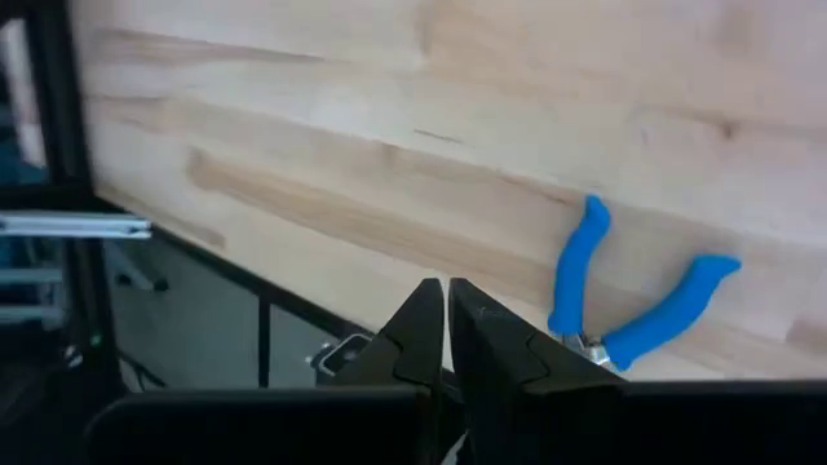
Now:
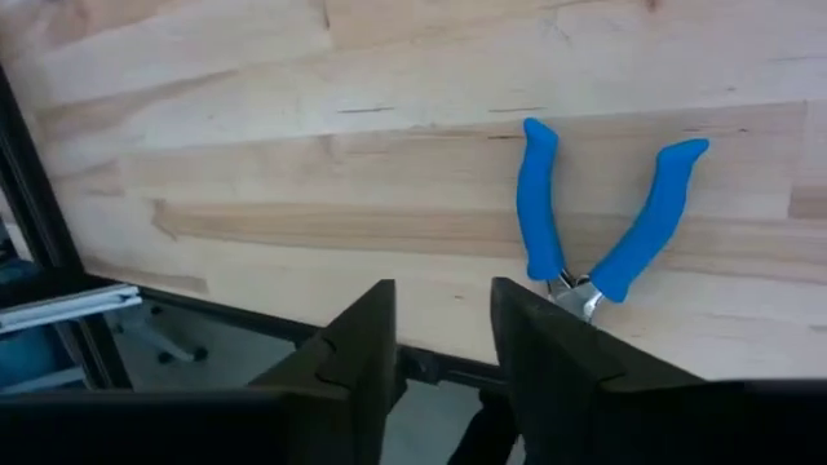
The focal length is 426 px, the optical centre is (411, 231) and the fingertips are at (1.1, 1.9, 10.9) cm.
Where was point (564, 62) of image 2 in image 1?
[637, 156]
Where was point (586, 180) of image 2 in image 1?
[622, 259]
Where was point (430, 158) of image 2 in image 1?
[487, 197]
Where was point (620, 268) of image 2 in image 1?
[632, 342]
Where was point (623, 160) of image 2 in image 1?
[660, 253]
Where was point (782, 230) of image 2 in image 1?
[779, 348]
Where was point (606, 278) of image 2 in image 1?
[617, 347]
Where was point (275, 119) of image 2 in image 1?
[347, 115]
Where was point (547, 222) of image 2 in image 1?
[579, 286]
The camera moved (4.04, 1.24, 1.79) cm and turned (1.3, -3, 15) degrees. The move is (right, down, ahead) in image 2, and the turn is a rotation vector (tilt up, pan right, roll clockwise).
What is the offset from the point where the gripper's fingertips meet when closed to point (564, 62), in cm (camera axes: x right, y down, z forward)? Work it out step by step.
Same point in image 1: (637, 156)
Lens distortion: small
Without the rotation = (637, 156) rotated by (-1.3, 3, -15) degrees = (638, 104)
Shift in x = 638 − 564 = 74 px
Pixels from centre = 638 − 411 = 227 px
Depth = (focal length × move right − pixels from centre × move ahead) / shift = (426 × 4.04 − 227 × 1.79) / 74 = (1721.04 − 406.33) / 74 = 1314.71 / 74 = 17.8 cm
Right of the camera = (x − centre x) × depth / focal length = (564 − 411) × 17.8 / 426 = 6.4 cm
Down from the camera = (y − centre y) × depth / focal length = (62 − 231) × 17.8 / 426 = -7.1 cm
Offset = (right, down, depth) − fingertips = (6.4, -7.1, 17.8) − (1.1, 1.9, 10.9) = (5.3, -9.0, 6.9) cm
If I closed now, would that point be between the fingertips? no
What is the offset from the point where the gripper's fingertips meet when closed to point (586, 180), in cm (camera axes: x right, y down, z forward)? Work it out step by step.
Same point in image 1: (622, 259)
Lens distortion: small
Without the rotation = (622, 259) rotated by (-1.3, 3, -15) degrees = (652, 209)
Shift in x = 652 − 586 = 66 px
Pixels from centre = 652 − 411 = 241 px
Depth = (focal length × move right − pixels from centre × move ahead) / shift = (426 × 4.04 − 241 × 1.79) / 66 = (1721.04 − 431.39) / 66 = 1289.65 / 66 = 19.5 cm
Right of the camera = (x − centre x) × depth / focal length = (586 − 411) × 19.5 / 426 = 8.0 cm
Down from the camera = (y − centre y) × depth / focal length = (180 − 231) × 19.5 / 426 = -2.3 cm
Offset = (right, down, depth) − fingertips = (8.0, -2.3, 19.5) − (1.1, 1.9, 10.9) = (6.9, -4.2, 8.6) cm
If I closed now, would that point be between the fingertips? no
